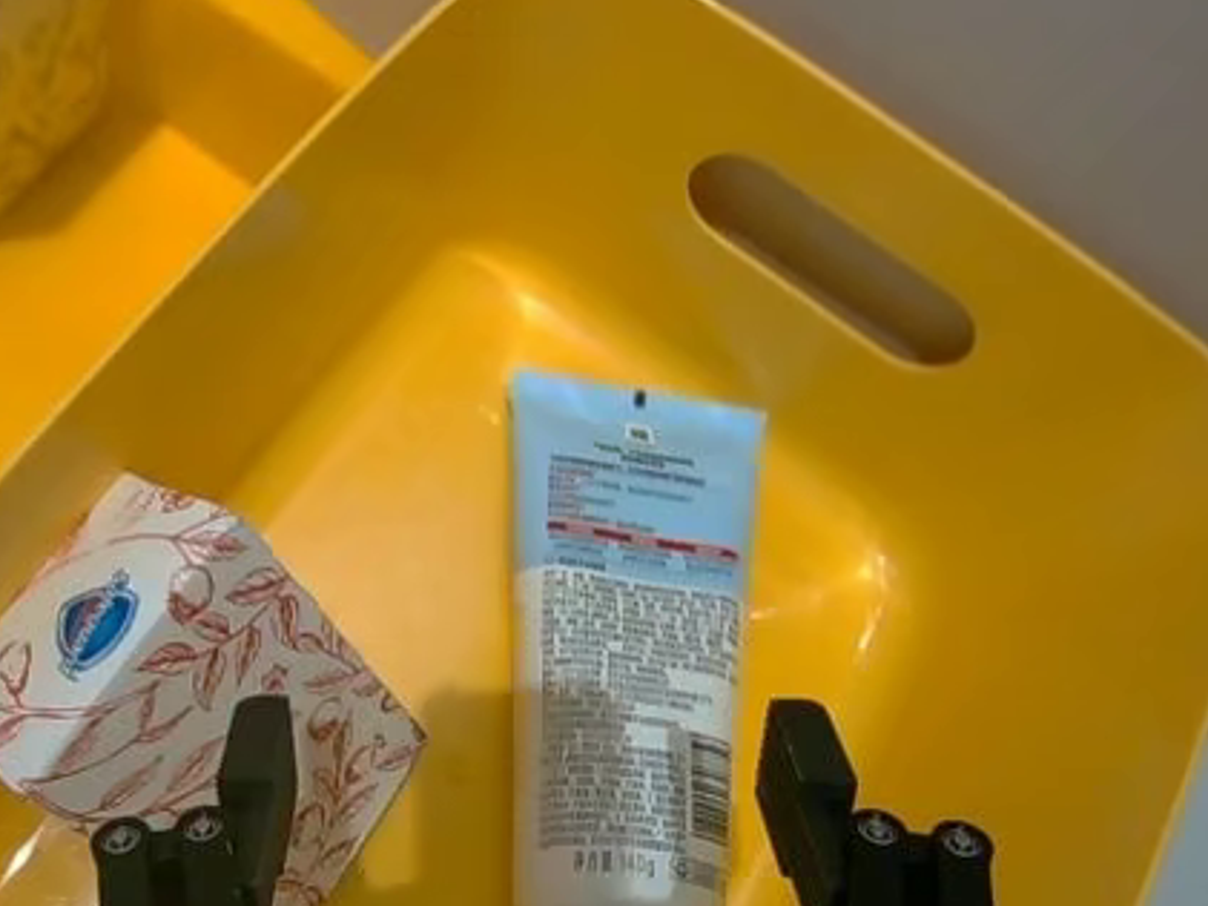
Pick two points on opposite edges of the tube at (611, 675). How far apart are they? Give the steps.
Physical size ~ 6.0 cm
Opposite edges: (514, 667), (732, 685)
Size in pixels = sqrt((732 - 514)**2 + (685 - 667)**2) = 219 px
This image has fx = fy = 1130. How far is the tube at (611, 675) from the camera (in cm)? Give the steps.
Depth = focal length * physical size / size in pixels = 1130 * 6.0 / 219 = 31.0 cm
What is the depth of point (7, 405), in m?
0.305
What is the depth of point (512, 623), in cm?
31.6
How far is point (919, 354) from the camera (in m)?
0.294
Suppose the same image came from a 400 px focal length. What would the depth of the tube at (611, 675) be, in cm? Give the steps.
Depth = focal length * physical size / size in pixels = 400 * 6.0 / 219 = 11.0 cm
